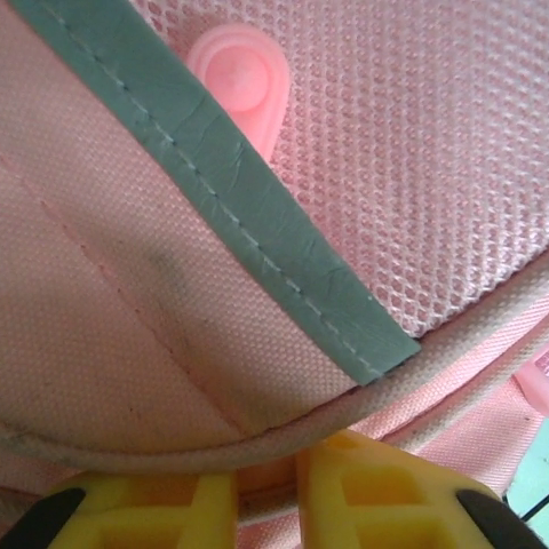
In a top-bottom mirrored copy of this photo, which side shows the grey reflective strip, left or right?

left

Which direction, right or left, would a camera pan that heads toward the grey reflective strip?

left

